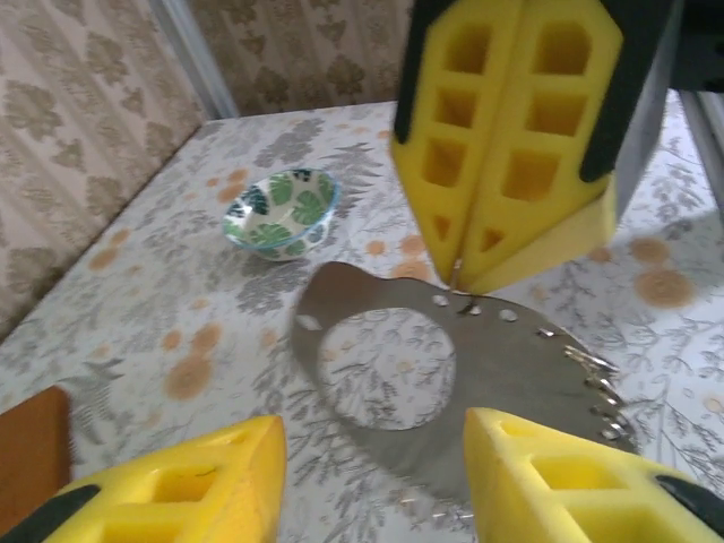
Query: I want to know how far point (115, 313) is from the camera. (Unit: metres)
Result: about 0.478m
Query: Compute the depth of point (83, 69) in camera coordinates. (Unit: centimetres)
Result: about 58.5cm
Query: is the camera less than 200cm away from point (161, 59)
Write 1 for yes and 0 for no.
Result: 1
